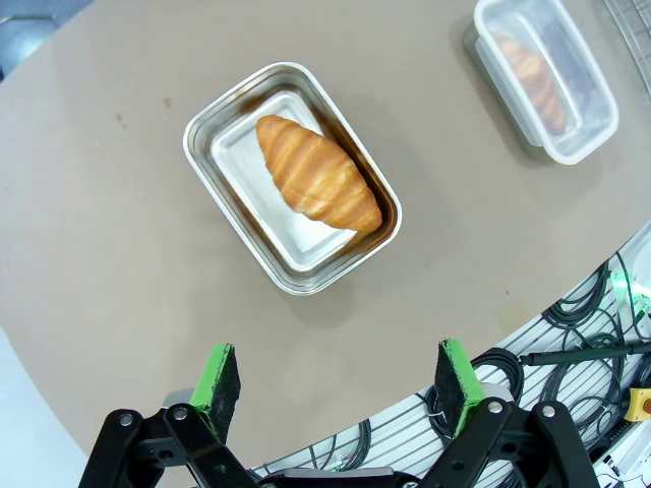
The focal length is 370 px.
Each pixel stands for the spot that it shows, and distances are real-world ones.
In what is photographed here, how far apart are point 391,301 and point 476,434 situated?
0.983 feet

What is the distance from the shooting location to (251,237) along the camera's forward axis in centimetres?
33.8

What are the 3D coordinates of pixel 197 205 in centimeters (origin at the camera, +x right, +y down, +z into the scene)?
(-12.7, -4.3, 35.4)

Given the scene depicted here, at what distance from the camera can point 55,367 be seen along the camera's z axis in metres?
0.370

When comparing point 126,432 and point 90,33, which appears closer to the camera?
point 126,432

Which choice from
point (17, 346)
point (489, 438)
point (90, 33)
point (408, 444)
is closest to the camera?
point (489, 438)

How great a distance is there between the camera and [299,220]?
0.360m

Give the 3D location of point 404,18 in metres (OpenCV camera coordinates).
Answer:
(0.085, -0.248, 0.337)

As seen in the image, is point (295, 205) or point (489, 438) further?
point (295, 205)

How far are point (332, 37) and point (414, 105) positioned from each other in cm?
11.1

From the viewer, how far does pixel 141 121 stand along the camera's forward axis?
338 millimetres

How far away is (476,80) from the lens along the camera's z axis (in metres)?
0.350

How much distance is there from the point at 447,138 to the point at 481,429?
1.087 feet

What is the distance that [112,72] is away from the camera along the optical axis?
12.86 inches

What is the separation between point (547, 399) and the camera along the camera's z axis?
56.0cm

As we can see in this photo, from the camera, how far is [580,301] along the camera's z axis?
54.0 centimetres

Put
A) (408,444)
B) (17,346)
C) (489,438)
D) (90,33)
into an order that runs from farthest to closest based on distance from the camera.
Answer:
1. (408,444)
2. (17,346)
3. (90,33)
4. (489,438)

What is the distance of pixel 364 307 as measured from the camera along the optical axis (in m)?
0.377

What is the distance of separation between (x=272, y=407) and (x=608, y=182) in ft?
1.659

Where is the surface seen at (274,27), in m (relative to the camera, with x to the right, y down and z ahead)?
(-0.052, -0.229, 0.332)

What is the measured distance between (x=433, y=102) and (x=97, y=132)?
363mm

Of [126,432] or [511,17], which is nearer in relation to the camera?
[126,432]

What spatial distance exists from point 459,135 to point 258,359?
0.319 metres
